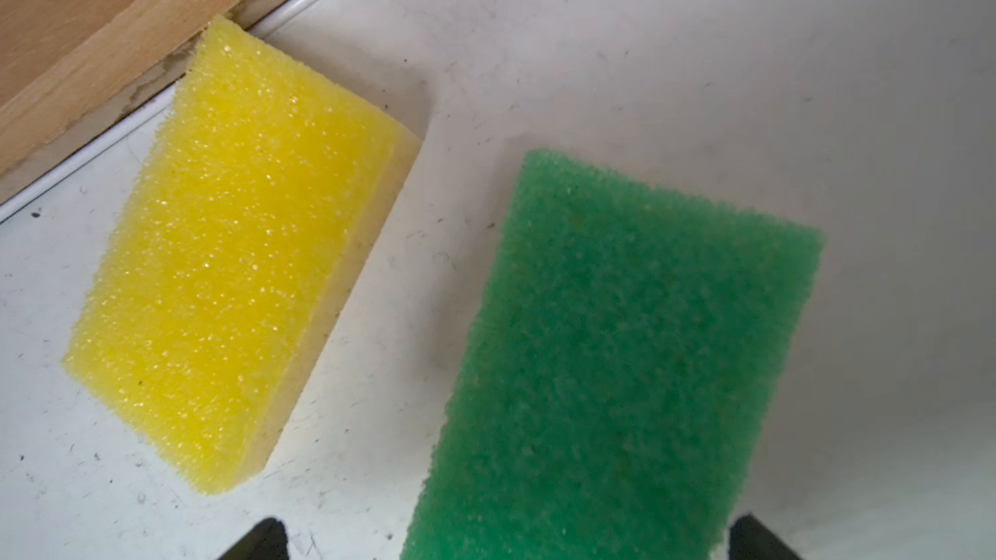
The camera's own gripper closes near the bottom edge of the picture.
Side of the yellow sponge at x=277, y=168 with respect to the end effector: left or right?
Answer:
Left
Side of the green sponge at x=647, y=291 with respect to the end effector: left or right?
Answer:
Right
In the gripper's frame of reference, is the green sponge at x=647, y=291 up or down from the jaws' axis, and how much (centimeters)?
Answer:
4.0 cm up
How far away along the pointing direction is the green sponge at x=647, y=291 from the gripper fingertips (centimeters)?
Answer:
2.9 cm
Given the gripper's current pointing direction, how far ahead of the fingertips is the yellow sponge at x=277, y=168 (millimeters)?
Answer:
64 mm
